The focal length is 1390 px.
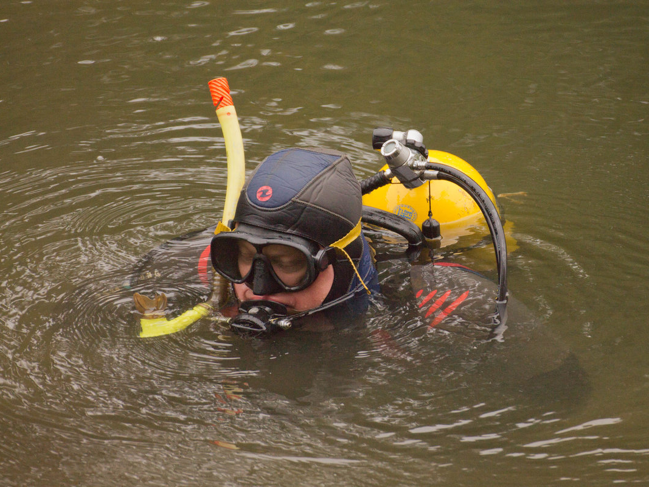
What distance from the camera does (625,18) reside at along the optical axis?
13.8 m

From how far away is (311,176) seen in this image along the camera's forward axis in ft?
17.6

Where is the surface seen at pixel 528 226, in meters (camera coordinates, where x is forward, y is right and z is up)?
(7.92, 1.16, 0.10)

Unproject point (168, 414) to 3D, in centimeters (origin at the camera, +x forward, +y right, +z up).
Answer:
(481, -54, -59)

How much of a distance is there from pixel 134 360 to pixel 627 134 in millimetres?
5664

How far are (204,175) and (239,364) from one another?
4.20 metres

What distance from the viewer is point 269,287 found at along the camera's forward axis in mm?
5336

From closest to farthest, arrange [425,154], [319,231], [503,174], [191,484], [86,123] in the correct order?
[191,484], [319,231], [425,154], [503,174], [86,123]

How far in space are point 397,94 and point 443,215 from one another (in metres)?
5.05

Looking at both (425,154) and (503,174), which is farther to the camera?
(503,174)

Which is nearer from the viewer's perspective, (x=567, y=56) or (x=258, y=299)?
(x=258, y=299)

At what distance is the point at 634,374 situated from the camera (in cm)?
529

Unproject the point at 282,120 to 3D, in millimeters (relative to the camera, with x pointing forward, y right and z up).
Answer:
(11040, -333, 977)

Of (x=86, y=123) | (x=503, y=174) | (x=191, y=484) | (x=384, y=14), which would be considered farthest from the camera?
(x=384, y=14)

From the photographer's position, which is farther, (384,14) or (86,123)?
(384,14)

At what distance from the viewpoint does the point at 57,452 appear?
14.5ft

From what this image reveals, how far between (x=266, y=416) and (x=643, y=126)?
20.4ft

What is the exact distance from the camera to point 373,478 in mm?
4226

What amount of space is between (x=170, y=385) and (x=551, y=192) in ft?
13.8

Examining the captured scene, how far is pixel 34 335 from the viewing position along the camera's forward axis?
19.0 ft

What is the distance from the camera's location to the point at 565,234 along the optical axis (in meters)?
7.73

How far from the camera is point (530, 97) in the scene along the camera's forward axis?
11402 mm

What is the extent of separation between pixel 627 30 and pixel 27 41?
232 inches
